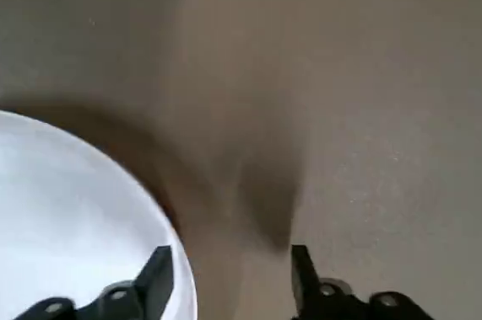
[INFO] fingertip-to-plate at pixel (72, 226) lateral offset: 77 mm left
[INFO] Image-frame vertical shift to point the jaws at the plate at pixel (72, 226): Up
